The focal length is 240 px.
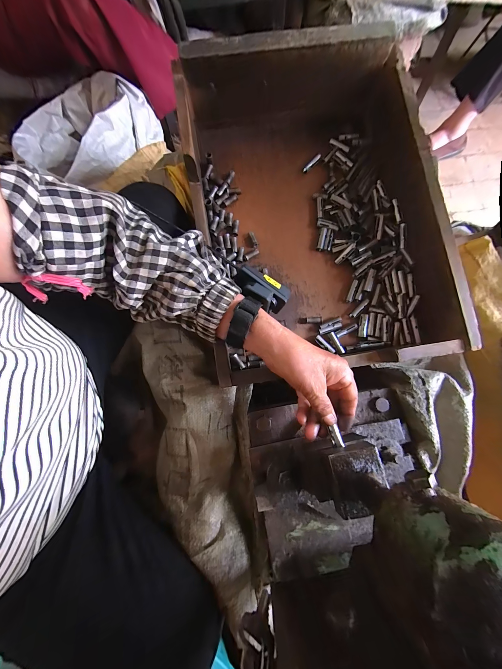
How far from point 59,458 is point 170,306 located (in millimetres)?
195

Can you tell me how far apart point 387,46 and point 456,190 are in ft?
2.69

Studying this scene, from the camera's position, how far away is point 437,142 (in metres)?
0.90

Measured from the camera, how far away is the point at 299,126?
45.5 cm

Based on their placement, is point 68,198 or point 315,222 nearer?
point 68,198

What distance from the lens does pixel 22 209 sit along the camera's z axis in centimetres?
18.2

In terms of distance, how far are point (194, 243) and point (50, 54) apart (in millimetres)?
749

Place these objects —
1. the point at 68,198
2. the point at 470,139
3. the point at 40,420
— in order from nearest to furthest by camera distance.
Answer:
the point at 68,198
the point at 40,420
the point at 470,139

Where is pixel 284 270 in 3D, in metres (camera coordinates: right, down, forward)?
(0.055, -0.107, 0.402)

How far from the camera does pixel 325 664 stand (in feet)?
0.32

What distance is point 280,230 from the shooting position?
41.3 cm

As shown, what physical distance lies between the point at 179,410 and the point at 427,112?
57.83 inches

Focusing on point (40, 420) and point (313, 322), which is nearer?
point (40, 420)

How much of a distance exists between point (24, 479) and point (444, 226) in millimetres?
538

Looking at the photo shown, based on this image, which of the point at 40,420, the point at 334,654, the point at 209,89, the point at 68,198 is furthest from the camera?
the point at 209,89

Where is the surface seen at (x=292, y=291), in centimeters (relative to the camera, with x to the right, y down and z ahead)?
(6.8, -7.0, 39.9)

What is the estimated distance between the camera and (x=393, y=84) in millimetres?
395

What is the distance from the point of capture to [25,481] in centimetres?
21.4

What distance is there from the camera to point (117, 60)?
56.0 centimetres

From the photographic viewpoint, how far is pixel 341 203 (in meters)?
0.40

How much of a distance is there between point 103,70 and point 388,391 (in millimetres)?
939

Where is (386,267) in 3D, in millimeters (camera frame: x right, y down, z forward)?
(209, -103, 375)
